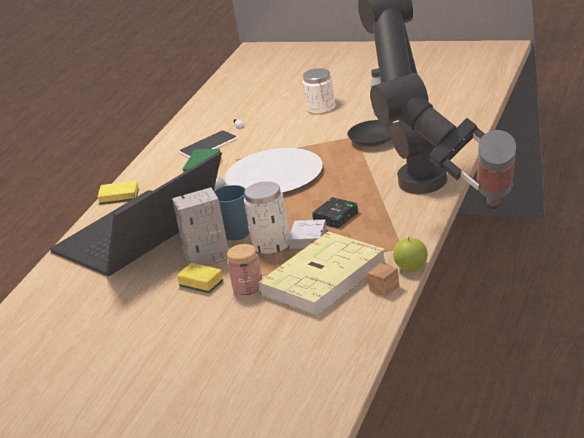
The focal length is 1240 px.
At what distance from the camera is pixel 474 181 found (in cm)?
265.5

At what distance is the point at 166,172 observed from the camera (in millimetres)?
3294

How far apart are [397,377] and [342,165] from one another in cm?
62.7

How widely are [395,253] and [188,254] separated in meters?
0.476

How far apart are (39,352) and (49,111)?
9.502 ft

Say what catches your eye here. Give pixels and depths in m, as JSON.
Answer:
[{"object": "box", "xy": [201, 227], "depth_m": 2.795}, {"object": "block", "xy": [383, 279], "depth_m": 2.605}]

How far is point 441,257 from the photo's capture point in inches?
153.12

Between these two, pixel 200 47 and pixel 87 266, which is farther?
pixel 200 47

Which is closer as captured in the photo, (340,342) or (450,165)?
(340,342)

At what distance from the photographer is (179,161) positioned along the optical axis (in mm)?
3340

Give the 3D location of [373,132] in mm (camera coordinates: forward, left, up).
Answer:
(3305, -216, 230)

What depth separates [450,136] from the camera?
2698 millimetres

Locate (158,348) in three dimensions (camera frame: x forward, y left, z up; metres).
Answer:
(2.582, 0.278, -0.269)

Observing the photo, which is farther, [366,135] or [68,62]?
[68,62]

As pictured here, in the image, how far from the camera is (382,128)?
3304 millimetres

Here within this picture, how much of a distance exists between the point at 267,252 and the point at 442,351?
32.99 inches

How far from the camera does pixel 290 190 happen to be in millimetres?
3070

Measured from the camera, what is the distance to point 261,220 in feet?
9.167
